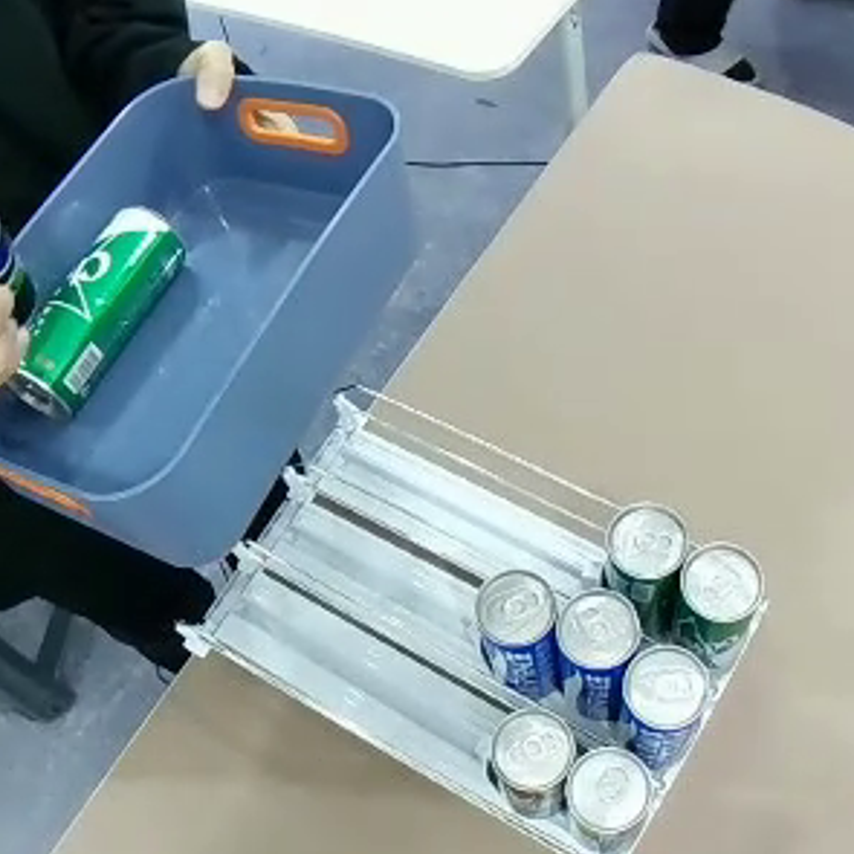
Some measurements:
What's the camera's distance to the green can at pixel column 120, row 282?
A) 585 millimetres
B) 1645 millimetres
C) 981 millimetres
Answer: A)
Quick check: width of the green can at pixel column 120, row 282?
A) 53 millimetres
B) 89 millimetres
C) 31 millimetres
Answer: A)
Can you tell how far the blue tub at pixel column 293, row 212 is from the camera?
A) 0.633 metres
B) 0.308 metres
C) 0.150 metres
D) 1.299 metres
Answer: A)
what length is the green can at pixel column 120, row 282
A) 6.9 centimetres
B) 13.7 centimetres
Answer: B)
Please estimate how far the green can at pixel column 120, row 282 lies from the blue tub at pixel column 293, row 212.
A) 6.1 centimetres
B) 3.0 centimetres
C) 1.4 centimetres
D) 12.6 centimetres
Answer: D)
